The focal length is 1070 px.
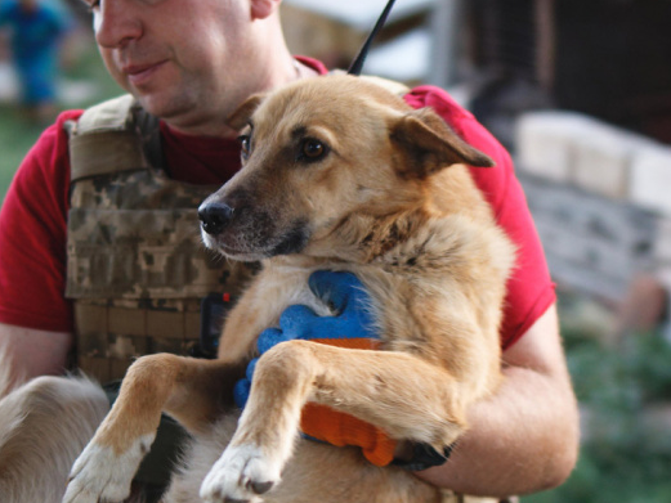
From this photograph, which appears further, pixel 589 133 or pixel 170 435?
pixel 589 133

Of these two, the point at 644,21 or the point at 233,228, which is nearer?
the point at 233,228

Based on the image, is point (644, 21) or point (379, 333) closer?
point (379, 333)

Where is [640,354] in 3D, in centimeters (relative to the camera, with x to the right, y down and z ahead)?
(187, 63, 664)

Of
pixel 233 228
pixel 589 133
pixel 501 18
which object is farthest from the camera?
pixel 501 18

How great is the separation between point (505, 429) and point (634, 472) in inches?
154

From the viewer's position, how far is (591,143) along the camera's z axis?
7.38 metres

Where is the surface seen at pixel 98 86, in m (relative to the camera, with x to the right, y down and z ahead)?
(-3.48, -2.41, 15.54)

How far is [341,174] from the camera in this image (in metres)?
2.16

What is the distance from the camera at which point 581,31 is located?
856cm

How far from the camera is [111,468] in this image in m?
1.81

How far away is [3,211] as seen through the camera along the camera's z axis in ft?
7.44

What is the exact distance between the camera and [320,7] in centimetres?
1106

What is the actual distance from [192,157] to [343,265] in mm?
430

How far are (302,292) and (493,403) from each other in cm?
43

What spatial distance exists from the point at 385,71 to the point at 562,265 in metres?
3.82

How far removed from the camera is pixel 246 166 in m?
2.08

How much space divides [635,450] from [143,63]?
14.5ft

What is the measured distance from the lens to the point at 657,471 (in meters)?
5.59

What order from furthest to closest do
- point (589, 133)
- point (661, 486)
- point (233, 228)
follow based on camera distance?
point (589, 133)
point (661, 486)
point (233, 228)

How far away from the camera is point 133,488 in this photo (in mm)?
2129

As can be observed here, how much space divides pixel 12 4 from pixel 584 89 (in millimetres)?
7802

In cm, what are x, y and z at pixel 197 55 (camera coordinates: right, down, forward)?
(-27, -38, 210)
